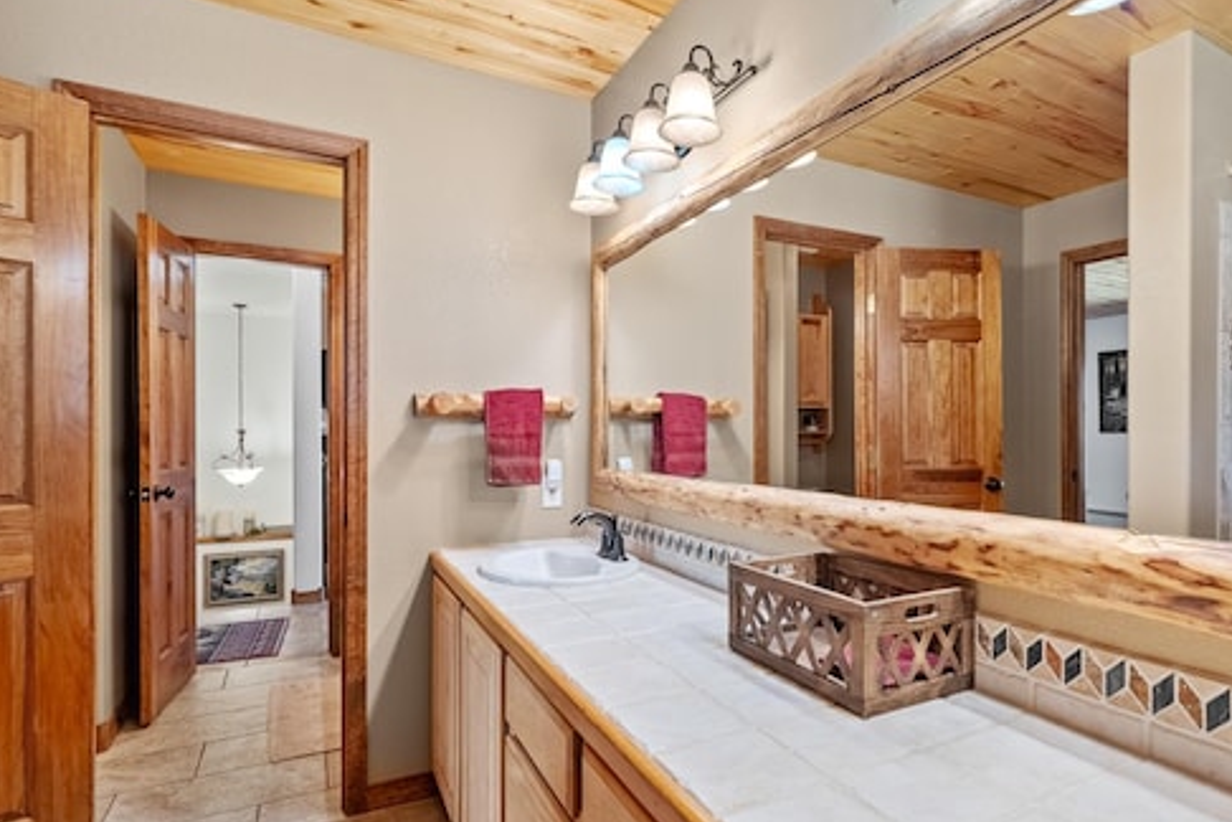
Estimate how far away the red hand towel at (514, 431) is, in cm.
236.9
